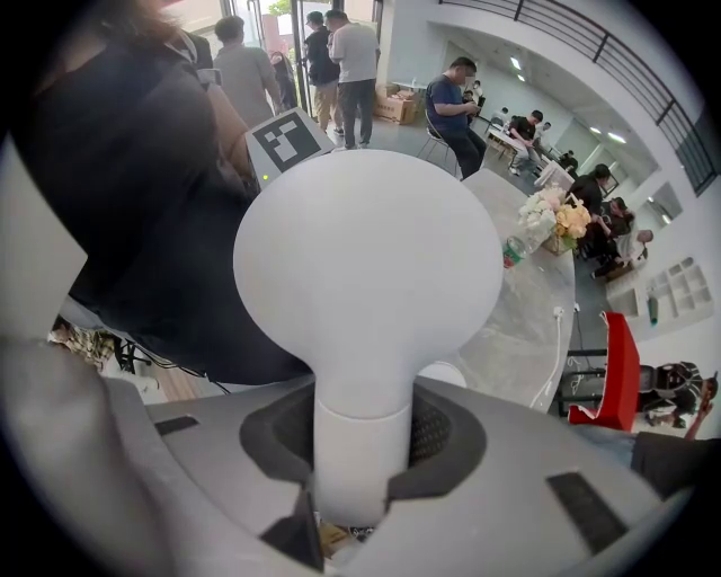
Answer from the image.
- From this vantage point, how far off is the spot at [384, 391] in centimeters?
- 7.9 centimetres.
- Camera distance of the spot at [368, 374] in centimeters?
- 7.9 centimetres.
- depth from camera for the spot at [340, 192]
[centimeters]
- 7.8 centimetres.
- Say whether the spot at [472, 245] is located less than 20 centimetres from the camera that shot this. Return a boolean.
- True
